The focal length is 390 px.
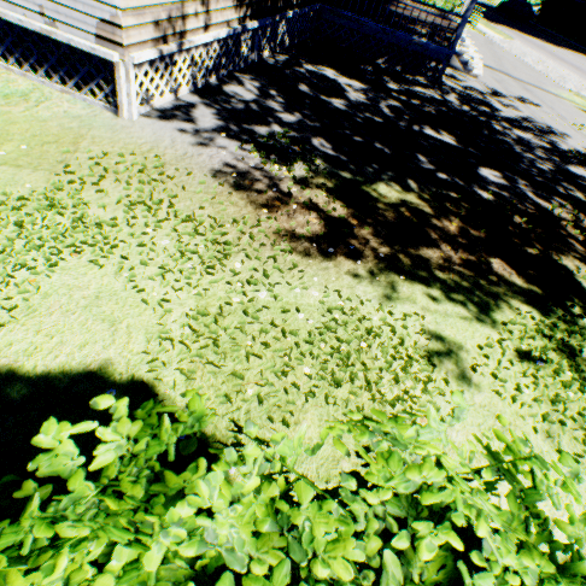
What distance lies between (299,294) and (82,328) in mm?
2336

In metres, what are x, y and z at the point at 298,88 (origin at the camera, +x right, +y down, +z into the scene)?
(0.15, -5.33, 9.70)

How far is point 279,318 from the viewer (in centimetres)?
447

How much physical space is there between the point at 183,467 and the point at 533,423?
362cm

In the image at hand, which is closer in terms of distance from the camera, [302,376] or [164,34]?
[302,376]

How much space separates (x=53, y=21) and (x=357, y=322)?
6645 mm

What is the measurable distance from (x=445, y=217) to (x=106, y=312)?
566 cm

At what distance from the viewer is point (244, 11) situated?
338 inches

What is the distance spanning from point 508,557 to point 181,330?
3.49 metres

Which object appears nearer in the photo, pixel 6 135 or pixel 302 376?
pixel 302 376

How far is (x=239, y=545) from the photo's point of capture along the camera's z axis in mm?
1119

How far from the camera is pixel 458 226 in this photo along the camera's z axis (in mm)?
6727

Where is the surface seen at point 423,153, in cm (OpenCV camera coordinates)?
(303, -323, 859)

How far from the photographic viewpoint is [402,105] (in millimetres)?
10604

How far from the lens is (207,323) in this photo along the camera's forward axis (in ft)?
13.8

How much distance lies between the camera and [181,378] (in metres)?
3.76

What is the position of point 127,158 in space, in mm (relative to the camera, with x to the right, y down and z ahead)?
(-2559, -2097, 5974)

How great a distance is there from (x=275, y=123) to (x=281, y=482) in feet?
26.0

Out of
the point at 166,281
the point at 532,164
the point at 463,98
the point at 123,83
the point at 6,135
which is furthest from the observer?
the point at 463,98

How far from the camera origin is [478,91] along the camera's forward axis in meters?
13.7

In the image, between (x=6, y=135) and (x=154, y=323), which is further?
(x=6, y=135)

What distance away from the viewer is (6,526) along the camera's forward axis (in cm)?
104

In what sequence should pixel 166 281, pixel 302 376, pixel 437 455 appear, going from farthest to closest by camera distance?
1. pixel 166 281
2. pixel 302 376
3. pixel 437 455
